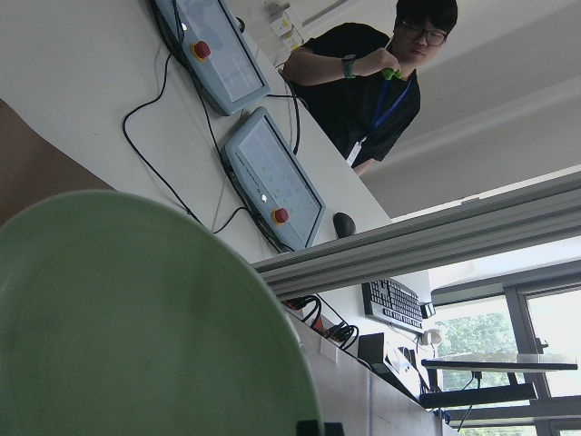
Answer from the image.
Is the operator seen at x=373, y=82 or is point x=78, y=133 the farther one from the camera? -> the operator seen at x=373, y=82
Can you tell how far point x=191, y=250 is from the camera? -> 209 mm
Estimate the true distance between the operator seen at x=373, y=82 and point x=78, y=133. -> 1136 mm
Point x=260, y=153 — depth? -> 880 mm
